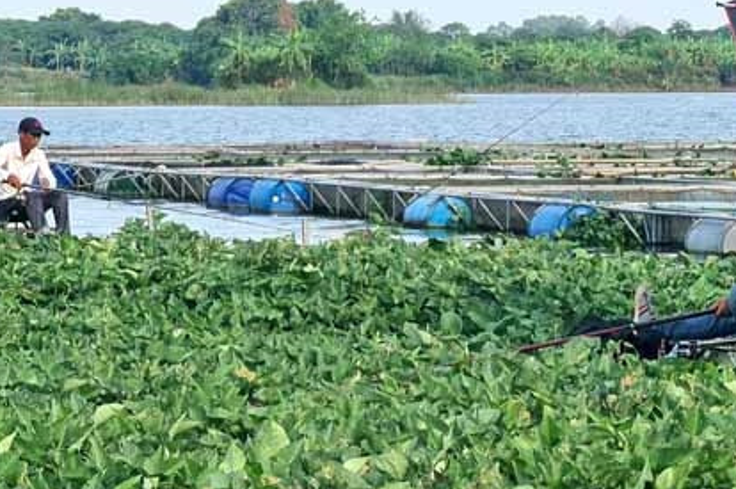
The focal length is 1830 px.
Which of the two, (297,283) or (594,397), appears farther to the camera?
(297,283)

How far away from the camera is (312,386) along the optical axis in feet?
27.2

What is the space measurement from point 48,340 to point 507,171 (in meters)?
37.1

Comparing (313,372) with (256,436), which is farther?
(313,372)

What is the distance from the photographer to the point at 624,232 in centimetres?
3072

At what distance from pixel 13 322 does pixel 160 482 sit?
4.51m

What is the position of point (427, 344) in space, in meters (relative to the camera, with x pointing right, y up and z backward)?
(0.31, -0.51, -9.40)

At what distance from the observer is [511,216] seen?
34069 mm

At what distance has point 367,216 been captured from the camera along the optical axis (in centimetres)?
3784

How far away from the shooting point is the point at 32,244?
1466cm

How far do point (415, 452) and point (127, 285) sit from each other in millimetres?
6515

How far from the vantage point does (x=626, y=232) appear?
101ft

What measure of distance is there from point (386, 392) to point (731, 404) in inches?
59.3

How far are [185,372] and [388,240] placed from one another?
5.94 metres

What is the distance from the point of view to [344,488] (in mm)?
6060

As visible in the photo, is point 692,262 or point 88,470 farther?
point 692,262

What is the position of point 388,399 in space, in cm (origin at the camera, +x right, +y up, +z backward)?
(9, -66, -779)

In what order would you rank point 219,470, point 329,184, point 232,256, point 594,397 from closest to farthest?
1. point 219,470
2. point 594,397
3. point 232,256
4. point 329,184

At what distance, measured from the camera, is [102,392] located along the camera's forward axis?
8.06m

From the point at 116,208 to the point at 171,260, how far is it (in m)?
28.6

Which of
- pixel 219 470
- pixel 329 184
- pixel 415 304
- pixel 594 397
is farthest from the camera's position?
pixel 329 184

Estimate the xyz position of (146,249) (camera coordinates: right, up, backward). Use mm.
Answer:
(-1706, -42, -14189)

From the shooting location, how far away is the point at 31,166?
1785cm
